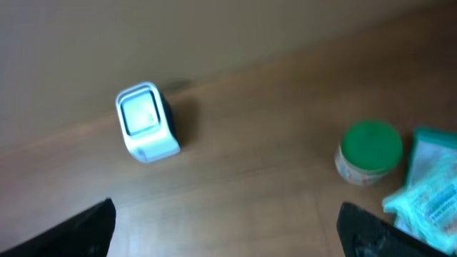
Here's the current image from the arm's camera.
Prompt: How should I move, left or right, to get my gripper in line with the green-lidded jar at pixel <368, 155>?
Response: I'd say right.

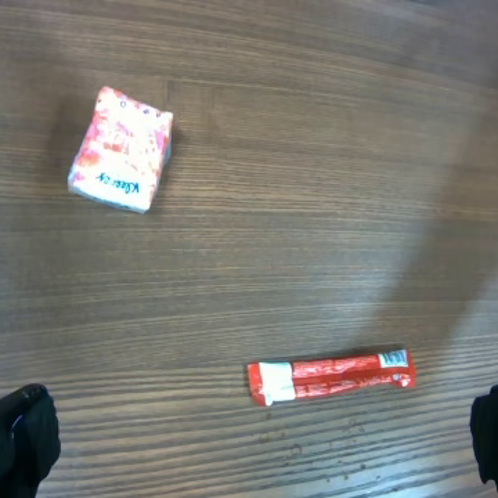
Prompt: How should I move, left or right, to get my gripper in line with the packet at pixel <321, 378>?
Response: I'd say right.

